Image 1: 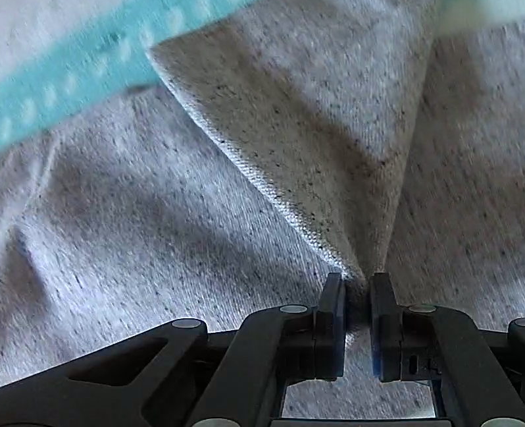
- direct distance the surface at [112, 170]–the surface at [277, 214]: 6.9 cm.
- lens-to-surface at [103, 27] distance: 24.6 cm.
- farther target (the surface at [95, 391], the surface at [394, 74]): The surface at [394, 74].
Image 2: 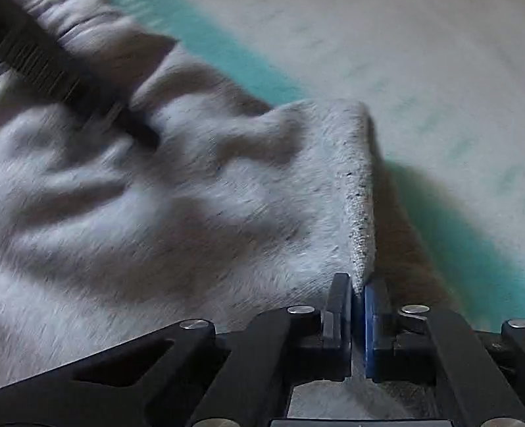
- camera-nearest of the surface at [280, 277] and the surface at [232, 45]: The surface at [280, 277].
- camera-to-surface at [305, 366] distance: 9.6 cm.
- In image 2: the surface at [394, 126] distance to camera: 22.1 cm.
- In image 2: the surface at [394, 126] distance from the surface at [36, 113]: 17.0 cm.
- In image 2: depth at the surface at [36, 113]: 21.9 cm.
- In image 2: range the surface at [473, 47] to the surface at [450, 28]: 2.0 cm.
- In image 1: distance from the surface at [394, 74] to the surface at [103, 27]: 16.4 cm.
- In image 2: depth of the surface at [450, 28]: 25.7 cm.
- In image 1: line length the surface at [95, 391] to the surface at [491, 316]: 14.1 cm.
